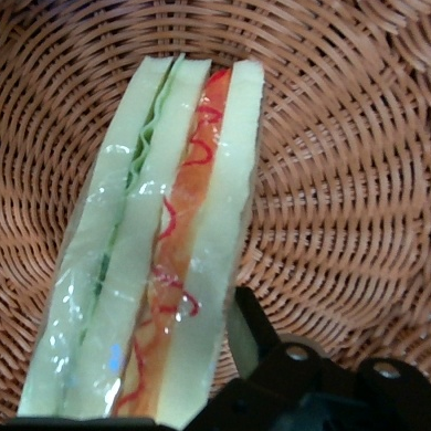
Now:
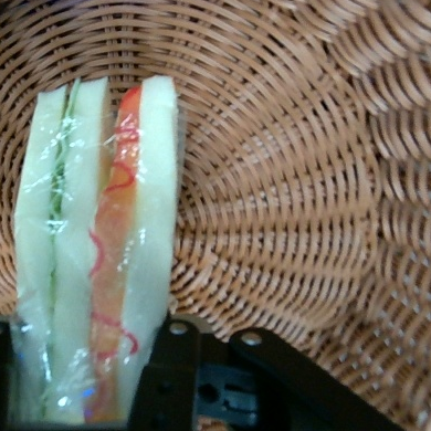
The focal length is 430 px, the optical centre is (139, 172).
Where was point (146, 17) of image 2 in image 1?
[200, 3]
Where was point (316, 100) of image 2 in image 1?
[376, 94]
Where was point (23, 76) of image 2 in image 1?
[68, 62]
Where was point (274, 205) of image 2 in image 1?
[324, 202]
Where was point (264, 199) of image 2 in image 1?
[314, 196]
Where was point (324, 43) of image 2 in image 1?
[388, 35]
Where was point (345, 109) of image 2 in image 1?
[405, 105]
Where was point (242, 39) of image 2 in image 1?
[301, 28]
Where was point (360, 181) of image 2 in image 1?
[416, 180]
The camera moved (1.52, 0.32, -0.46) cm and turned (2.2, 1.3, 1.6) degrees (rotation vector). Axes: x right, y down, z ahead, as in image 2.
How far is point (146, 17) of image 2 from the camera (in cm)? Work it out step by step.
Same point in image 1: (200, 3)
Lens distortion: small
Corrected for the turn = (200, 3) rotated by (-2.2, -1.3, -1.6) degrees = (185, 21)
Shift in x = 185 - 146 = 39 px
Pixels from centre = 185 - 139 = 46 px
Depth = (focal length × move right - pixels from centre × move ahead) / shift = (430 × 1.52 - 46 × (-0.46)) / 39 = (653.6 - (-21.16)) / 39 = 674.76 / 39 = 17.3 cm
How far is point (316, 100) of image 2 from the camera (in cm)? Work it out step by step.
Same point in image 1: (376, 94)
Lens distortion: small
Corrected for the turn = (376, 94) rotated by (-2.2, -1.3, -1.6) degrees = (360, 105)
Shift in x = 360 - 316 = 44 px
Pixels from centre = 360 - 139 = 221 px
Depth = (focal length × move right - pixels from centre × move ahead) / shift = (430 × 1.52 - 221 × (-0.46)) / 44 = (653.6 - (-101.66)) / 44 = 755.26 / 44 = 17.2 cm
